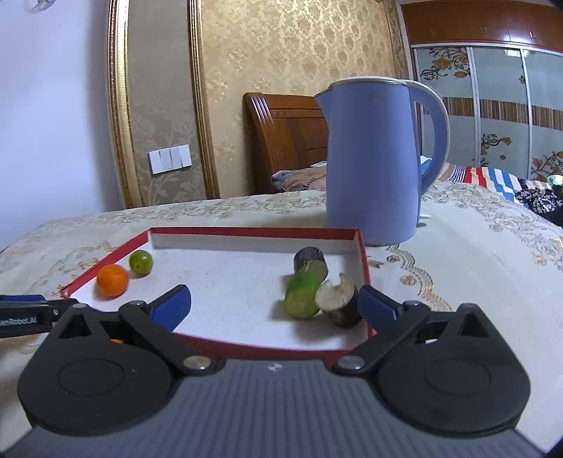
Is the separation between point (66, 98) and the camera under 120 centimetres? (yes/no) yes
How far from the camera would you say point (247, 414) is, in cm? 4.1 centimetres from the camera.
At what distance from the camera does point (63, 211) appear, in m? Close to 0.772 metres.
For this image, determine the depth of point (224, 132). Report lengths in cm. About 114.4 centimetres.
